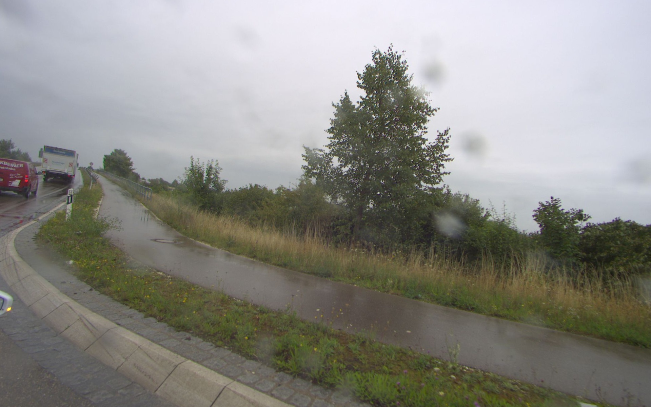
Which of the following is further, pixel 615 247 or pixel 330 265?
pixel 615 247

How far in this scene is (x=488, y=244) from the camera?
434 inches

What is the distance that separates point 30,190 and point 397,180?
2026cm

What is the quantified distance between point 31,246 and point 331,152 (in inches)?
312

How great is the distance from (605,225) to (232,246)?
12.0 metres

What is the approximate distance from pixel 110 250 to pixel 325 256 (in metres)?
4.62

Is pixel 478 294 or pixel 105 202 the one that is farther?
pixel 105 202

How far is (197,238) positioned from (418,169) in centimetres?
740

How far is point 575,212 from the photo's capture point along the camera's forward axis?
10.4 meters

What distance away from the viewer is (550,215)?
10.8m

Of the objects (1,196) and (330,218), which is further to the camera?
(1,196)

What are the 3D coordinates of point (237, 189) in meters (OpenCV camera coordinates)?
(-5.29, -1.33, 19.88)

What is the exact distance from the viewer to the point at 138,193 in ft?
102

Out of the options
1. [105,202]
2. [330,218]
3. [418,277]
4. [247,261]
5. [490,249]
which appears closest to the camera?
[418,277]

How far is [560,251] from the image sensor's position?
30.8ft

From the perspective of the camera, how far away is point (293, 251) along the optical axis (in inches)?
336

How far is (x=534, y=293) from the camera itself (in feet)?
21.1

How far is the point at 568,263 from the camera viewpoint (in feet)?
31.0

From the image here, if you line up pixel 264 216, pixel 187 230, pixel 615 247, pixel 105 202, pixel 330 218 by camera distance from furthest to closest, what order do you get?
pixel 105 202, pixel 264 216, pixel 330 218, pixel 187 230, pixel 615 247

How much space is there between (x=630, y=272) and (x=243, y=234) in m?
10.6

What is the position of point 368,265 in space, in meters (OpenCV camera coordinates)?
(0.99, 1.21, 8.01)

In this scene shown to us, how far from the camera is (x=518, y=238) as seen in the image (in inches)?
410

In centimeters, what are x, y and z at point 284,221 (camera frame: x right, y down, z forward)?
(-202, 43, 1612)
